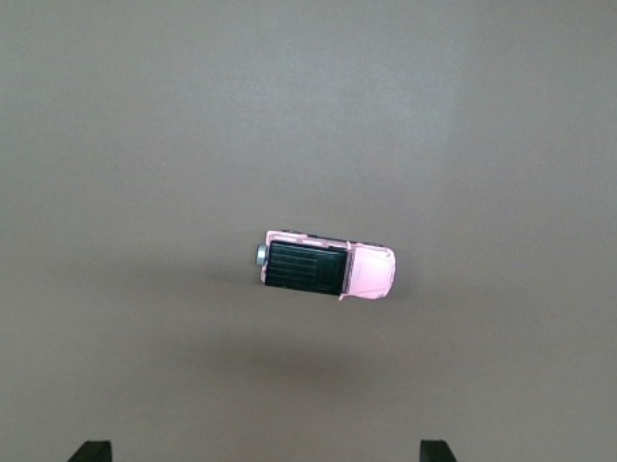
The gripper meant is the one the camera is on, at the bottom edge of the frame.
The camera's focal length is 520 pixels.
How far does the TCP still need to travel forward to reach the level of the light pink jeep toy? A rough figure will do. Write numbers in words. -> Three hundred seven millimetres.
Operator here: in the gripper camera, should I jog up or down to aim at the light pink jeep toy? -> Up.
how far left-right is the light pink jeep toy relative to the hand
A rough figure will do. Write numbers in words. -> Eight millimetres right.
